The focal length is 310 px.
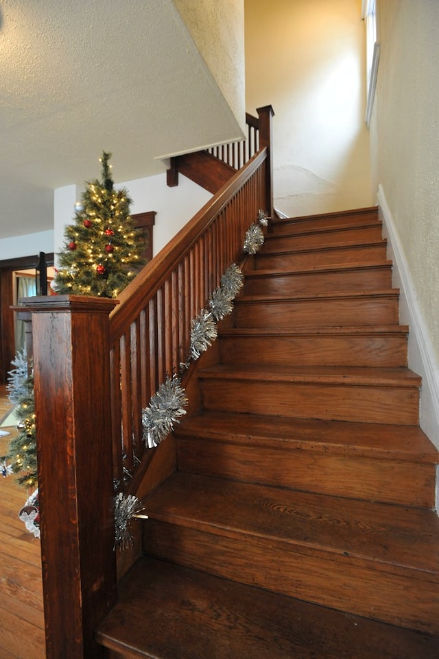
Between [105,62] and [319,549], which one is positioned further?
[105,62]

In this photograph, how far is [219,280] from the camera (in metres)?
1.88

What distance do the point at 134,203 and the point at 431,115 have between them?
9.55 feet

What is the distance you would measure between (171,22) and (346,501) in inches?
92.3

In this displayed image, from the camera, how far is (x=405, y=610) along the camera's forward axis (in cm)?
83

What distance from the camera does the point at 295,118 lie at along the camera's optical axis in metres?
4.16

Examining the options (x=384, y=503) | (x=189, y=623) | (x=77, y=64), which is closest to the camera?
(x=189, y=623)

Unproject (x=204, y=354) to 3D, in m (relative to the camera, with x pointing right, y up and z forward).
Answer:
(-0.08, -0.13, 1.67)

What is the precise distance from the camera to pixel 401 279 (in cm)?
162

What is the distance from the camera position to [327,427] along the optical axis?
1.29 m

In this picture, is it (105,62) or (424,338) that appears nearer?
(424,338)

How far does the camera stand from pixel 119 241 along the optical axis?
2240 millimetres

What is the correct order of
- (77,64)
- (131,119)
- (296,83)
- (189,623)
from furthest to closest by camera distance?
(296,83) → (131,119) → (77,64) → (189,623)

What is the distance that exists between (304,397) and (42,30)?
7.32 ft

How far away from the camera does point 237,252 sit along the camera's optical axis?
220 centimetres

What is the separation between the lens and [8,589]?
1205 millimetres

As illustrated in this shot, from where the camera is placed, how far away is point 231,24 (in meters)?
2.38

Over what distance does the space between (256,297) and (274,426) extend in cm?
89

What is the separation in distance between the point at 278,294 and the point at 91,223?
1394 millimetres

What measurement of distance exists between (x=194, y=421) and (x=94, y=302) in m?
0.76

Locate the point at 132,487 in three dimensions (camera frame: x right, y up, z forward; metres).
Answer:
(-0.30, -0.55, 1.09)

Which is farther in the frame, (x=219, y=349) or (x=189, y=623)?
(x=219, y=349)

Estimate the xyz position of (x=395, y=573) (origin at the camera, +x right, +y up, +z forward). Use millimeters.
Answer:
(465, -647, 827)
